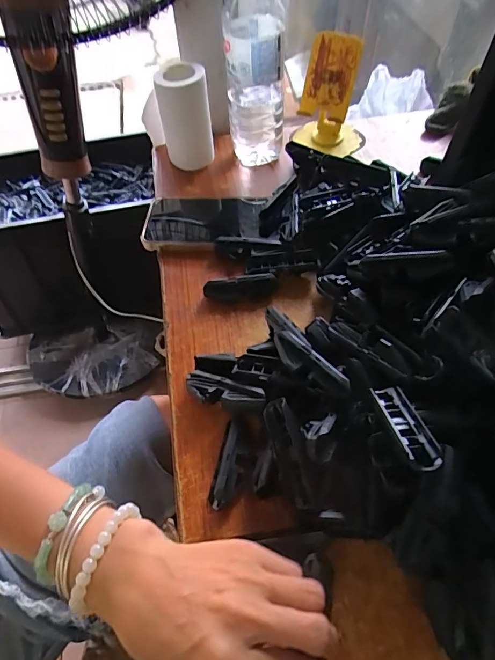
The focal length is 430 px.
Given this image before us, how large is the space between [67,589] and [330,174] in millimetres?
439

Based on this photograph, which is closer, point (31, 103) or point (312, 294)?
point (312, 294)

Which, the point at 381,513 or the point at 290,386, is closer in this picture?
the point at 381,513

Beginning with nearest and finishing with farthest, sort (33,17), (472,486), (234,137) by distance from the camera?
1. (472,486)
2. (33,17)
3. (234,137)

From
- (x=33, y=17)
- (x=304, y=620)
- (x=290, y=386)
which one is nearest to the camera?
(x=304, y=620)

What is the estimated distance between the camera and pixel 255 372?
344mm

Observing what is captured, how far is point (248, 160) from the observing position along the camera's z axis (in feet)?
1.904

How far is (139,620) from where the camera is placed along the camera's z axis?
22.1 cm

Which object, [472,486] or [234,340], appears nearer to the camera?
[472,486]

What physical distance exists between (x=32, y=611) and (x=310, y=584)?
258 millimetres

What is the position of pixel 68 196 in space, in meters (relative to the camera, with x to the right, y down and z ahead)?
(-0.305, -0.228, 0.730)

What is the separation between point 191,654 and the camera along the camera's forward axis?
0.202 metres

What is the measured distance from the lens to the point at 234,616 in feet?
0.679

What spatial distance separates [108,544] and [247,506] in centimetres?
10.7

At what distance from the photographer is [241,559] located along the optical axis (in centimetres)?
23.4

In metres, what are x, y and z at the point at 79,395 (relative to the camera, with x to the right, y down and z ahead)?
(-0.380, 0.147, 0.965)

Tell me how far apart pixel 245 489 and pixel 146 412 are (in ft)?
0.517

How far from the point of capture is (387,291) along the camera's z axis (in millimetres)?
360

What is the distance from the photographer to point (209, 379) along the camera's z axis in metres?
0.353

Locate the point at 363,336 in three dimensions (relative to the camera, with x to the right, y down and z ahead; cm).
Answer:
(9.3, 0.5, 34.4)

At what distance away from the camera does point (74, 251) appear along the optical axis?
0.840 metres

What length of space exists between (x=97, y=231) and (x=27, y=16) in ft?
1.718

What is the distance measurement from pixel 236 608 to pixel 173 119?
0.506 m
